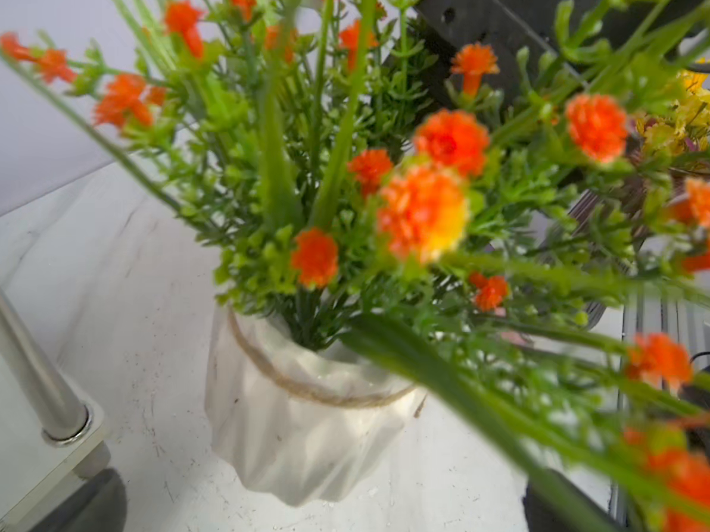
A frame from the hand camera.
When you look at this picture and think about how far things are from the camera, which would you say is nearer, the spot at (90,531) or the spot at (476,472)?
Answer:
spot at (90,531)
When you look at this picture and think about how far things are from the camera, which would you say is nearer, the spot at (480,4) or the spot at (128,235)?
Answer:
spot at (480,4)
When you look at this picture and think about how far things are from the camera, which would you say is nearer, the spot at (405,495) or the spot at (21,15)?
Answer:
spot at (405,495)
